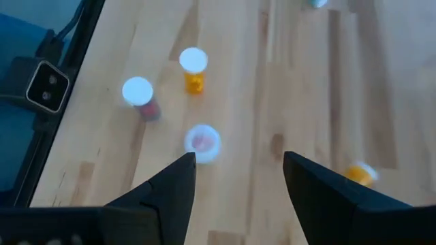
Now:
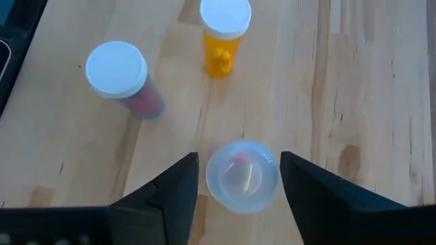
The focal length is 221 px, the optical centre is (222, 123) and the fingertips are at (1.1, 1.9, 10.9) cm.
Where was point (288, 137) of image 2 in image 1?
[239, 129]
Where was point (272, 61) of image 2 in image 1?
[228, 83]
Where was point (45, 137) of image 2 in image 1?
[87, 132]
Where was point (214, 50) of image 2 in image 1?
[191, 78]
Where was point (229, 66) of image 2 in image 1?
[200, 87]
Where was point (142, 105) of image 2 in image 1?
[149, 110]
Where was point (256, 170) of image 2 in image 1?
[214, 147]
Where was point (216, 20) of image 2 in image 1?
[187, 64]
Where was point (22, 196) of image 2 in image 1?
[74, 168]
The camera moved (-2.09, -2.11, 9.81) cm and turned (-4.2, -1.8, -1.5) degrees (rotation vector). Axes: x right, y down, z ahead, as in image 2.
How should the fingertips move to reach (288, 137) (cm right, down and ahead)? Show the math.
In image 1: (239, 129)
Lens distortion: small
Corrected for the turn = (239, 129) rotated by (4.2, 1.8, 1.5) degrees = (246, 113)
Parallax in x = 246 − 288 = -42 px
Pixels from centre = 246 − 222 = 24 px
Depth = (focal length × move right − pixels from centre × move ahead) / parallax = (221 × (-2.09) − 24 × 9.81) / (-42) = (-461.89 − 235.44) / (-42) = -697.33 / (-42) = 16.6 cm
Right of the camera = (x − centre x) × depth / focal length = (288 − 222) × 16.6 / 221 = 5.0 cm
Down from the camera = (y − centre y) × depth / focal length = (137 − 123) × 16.6 / 221 = 1.1 cm
Offset = (right, down, depth) − fingertips = (5.0, 1.1, 16.6) − (1.1, 1.9, 10.9) = (3.9, -0.8, 5.7) cm
Would the fingertips close on that exact spot? no
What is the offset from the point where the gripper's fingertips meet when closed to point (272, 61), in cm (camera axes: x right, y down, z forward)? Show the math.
In image 1: (228, 83)
Lens distortion: small
Corrected for the turn = (228, 83) rotated by (4.2, 1.8, 1.5) degrees = (236, 66)
Parallax in x = 236 − 272 = -36 px
Pixels from centre = 236 − 222 = 14 px
Depth = (focal length × move right − pixels from centre × move ahead) / parallax = (221 × (-2.09) − 14 × 9.81) / (-36) = (-461.89 − 137.34) / (-36) = -599.23 / (-36) = 16.6 cm
Right of the camera = (x − centre x) × depth / focal length = (272 − 222) × 16.6 / 221 = 3.8 cm
Down from the camera = (y − centre y) × depth / focal length = (61 − 123) × 16.6 / 221 = -4.7 cm
Offset = (right, down, depth) − fingertips = (3.8, -4.7, 16.6) − (1.1, 1.9, 10.9) = (2.7, -6.6, 5.7) cm
Would the fingertips close on that exact spot? no
